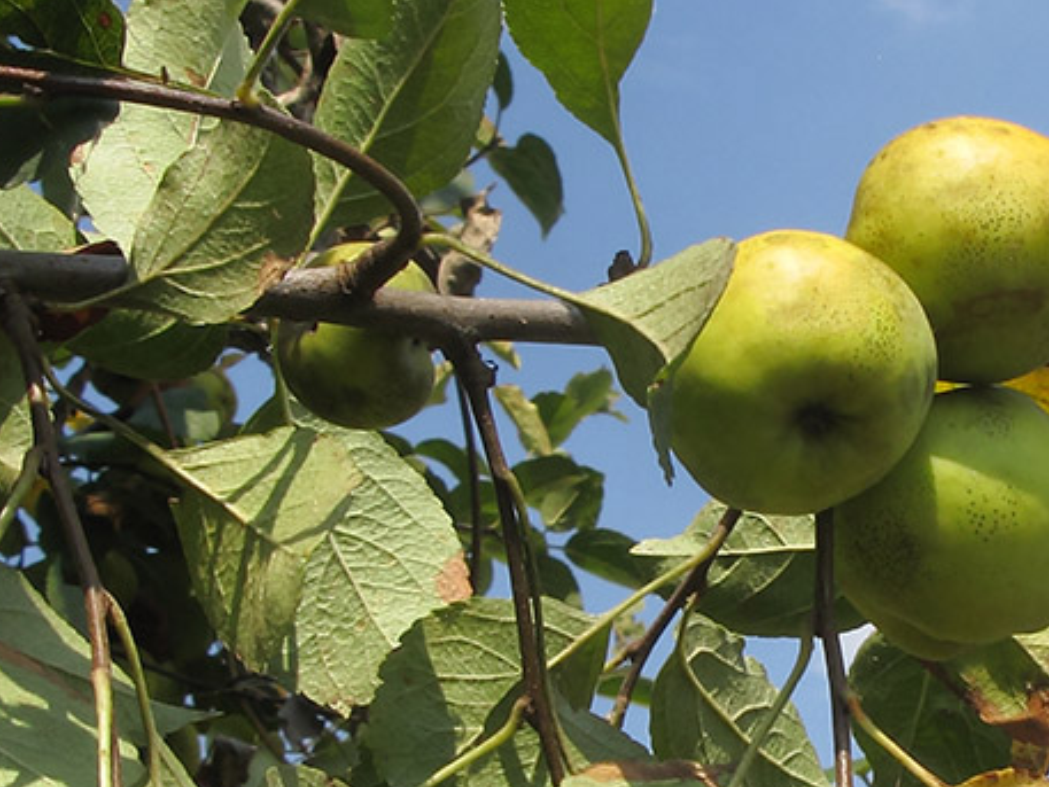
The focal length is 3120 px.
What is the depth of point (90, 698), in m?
0.567
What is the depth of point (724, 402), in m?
0.566
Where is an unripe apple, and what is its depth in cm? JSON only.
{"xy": [802, 375], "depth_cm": 56.3}
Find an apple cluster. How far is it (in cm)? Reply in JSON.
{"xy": [887, 365], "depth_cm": 56.9}
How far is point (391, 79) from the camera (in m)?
0.603
